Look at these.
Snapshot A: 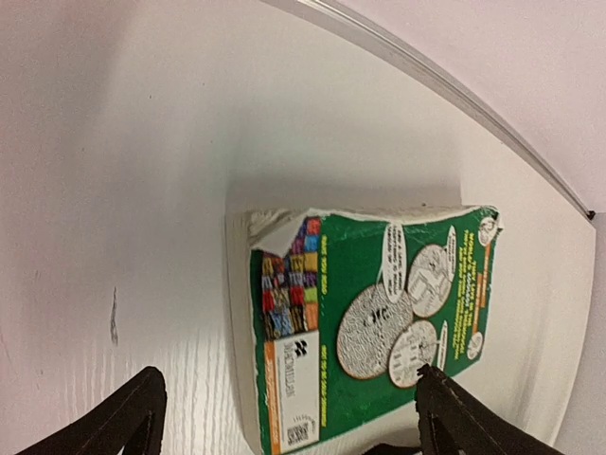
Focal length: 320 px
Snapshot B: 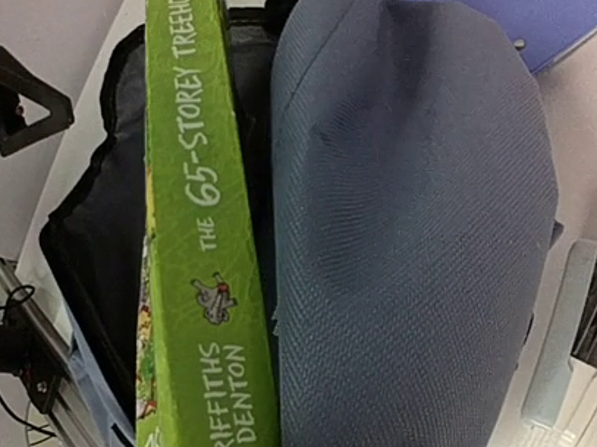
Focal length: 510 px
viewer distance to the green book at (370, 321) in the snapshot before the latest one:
16.0 centimetres.
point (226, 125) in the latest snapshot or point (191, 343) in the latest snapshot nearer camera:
Point (191, 343) in the latest snapshot.
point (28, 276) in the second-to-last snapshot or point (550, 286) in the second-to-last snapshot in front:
Point (28, 276) in the second-to-last snapshot.
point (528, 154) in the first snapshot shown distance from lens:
33.9 centimetres.
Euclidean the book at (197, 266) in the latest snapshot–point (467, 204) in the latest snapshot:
6.3 centimetres.
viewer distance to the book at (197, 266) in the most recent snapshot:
9.8 centimetres.
